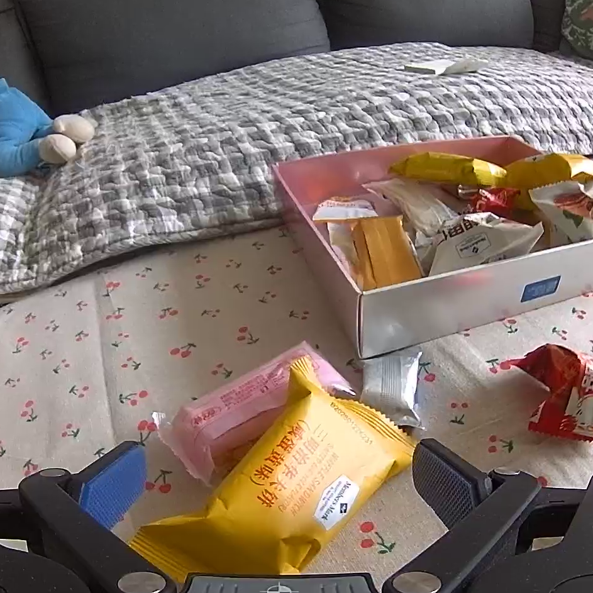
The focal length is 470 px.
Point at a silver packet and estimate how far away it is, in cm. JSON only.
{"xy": [392, 388], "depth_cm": 23.1}
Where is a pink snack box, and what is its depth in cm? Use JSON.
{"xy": [500, 302], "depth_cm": 26.2}
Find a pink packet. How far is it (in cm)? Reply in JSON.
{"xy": [230, 415], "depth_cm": 21.9}
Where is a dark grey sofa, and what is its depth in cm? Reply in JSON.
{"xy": [180, 6], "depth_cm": 69.6}
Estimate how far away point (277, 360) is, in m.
0.24
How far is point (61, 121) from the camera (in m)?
0.54
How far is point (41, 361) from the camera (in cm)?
30.6
